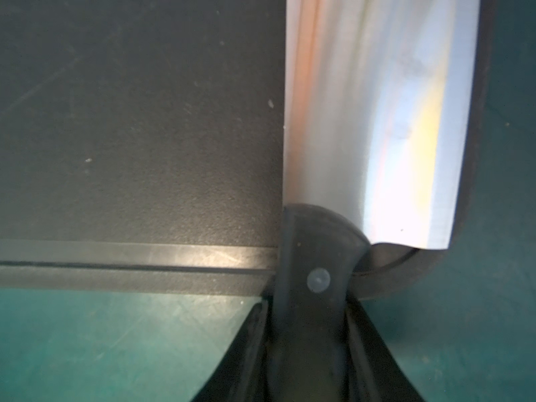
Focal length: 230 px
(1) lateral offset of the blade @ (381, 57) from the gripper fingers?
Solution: 23 mm right
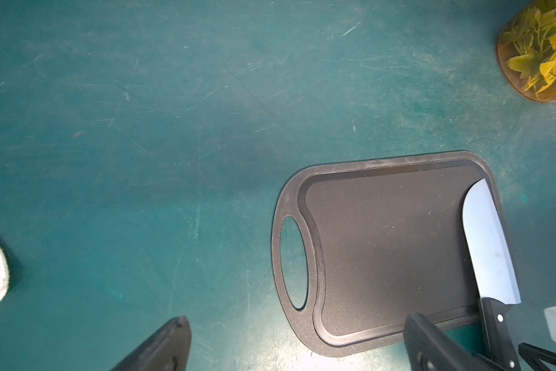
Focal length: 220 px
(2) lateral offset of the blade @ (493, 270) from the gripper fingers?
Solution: 252 mm right
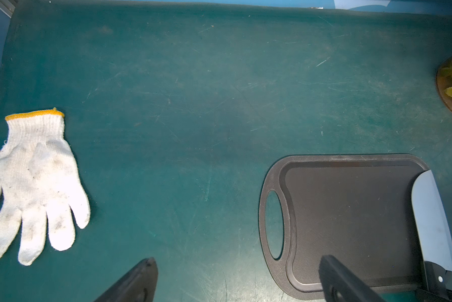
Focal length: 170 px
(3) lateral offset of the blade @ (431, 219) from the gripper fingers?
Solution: 322 mm right
